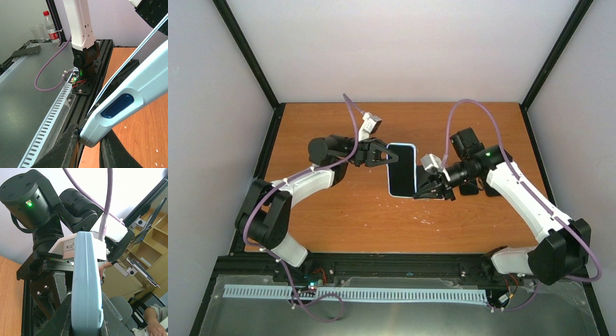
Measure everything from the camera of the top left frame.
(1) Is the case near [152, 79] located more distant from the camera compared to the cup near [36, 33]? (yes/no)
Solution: No.
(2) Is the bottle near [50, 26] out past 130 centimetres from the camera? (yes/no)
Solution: No.
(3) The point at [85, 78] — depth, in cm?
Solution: About 51.7 centimetres.
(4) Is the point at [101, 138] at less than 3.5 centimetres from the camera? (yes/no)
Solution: No.
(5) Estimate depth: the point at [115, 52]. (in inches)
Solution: About 25.1 inches.
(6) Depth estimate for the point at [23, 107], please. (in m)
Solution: About 0.503 metres.
